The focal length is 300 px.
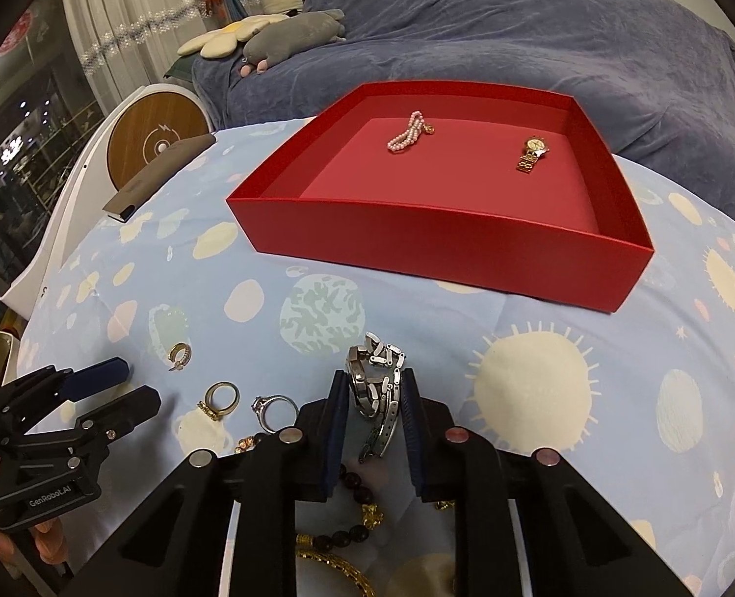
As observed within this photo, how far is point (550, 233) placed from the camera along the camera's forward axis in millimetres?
108

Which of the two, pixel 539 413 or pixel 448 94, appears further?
pixel 448 94

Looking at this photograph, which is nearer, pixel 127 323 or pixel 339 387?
pixel 339 387

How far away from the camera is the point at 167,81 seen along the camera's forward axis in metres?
0.866

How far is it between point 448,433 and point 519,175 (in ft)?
0.704

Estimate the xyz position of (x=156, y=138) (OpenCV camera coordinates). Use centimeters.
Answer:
(-76.0, -57.4, 77.5)

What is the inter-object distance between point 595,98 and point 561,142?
45.2 cm

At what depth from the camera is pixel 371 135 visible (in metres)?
0.291

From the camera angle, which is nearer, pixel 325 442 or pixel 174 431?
pixel 325 442

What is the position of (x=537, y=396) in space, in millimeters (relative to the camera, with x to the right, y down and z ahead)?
(76, 44, 116)

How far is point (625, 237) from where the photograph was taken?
11.5cm

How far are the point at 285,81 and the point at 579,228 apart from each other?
3.162 feet

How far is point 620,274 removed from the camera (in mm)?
104

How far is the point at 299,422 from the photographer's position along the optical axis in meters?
0.086

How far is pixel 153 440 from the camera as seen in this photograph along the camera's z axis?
5.28 inches

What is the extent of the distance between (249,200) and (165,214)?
0.223 meters

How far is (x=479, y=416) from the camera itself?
118 mm

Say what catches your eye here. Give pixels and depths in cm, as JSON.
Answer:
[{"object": "table", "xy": [568, 334], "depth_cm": 12.8}, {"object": "silver watch", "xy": [375, 378], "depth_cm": 11.8}, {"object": "red tray", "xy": [441, 236], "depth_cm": 13.5}]
